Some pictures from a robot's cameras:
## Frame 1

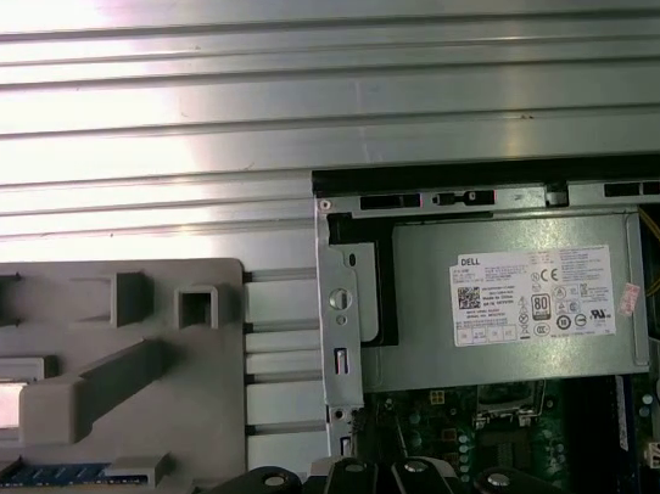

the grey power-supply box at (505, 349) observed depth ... 22.2 cm
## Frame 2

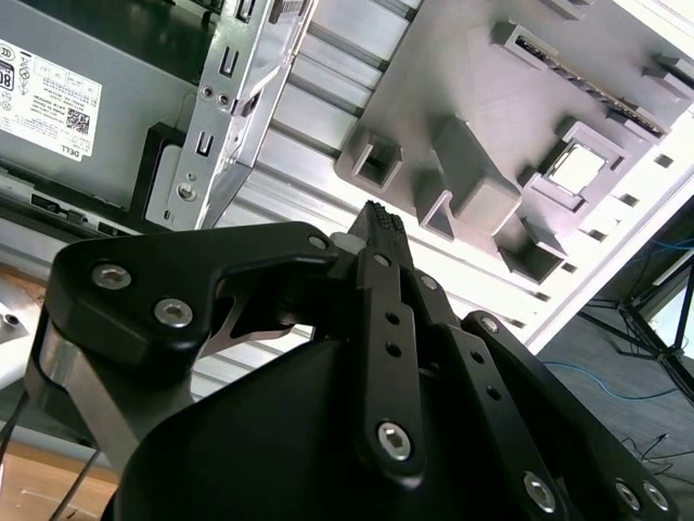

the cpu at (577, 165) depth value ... 34.2 cm
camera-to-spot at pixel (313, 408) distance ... 7.2 cm
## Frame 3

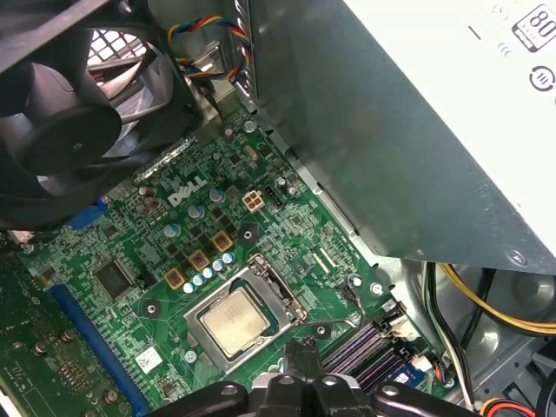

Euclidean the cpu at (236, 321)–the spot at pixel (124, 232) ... 9.0 cm
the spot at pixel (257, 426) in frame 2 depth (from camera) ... 6.4 cm
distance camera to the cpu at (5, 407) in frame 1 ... 35.9 cm
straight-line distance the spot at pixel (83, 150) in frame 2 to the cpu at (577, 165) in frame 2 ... 34.3 cm
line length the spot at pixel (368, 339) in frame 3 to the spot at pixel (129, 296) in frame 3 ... 15.1 cm
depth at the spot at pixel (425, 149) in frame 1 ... 38.4 cm
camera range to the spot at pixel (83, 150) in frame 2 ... 20.9 cm
